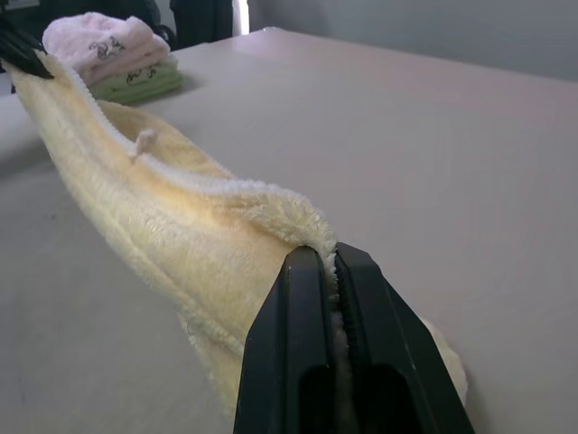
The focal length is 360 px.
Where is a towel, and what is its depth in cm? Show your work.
Position in the image: (141, 85)
Opposite edges: (133, 72), (142, 101)
Apparent size = sqrt((142 - 133)^2 + (101 - 72)^2) = 30 px
True size: about 4.0 cm
Distance = focal length * true size / apparent size = 360 * 4.0 / 30 = 48.0 cm
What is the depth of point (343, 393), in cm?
6.4
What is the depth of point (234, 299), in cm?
10.1
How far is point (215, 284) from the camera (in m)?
0.106
